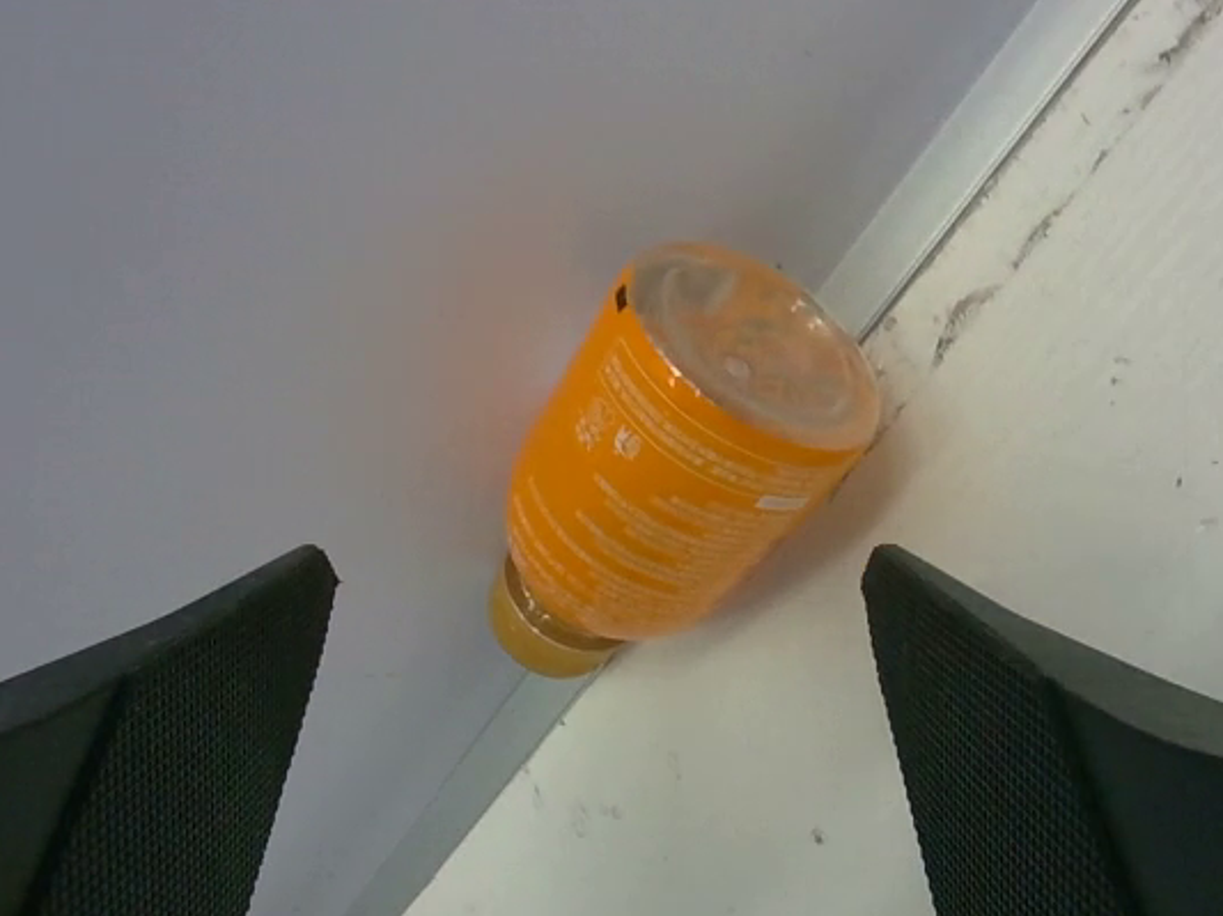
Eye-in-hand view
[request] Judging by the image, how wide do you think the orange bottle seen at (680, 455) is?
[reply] around 2.2 inches
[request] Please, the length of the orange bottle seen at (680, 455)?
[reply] around 4.5 inches
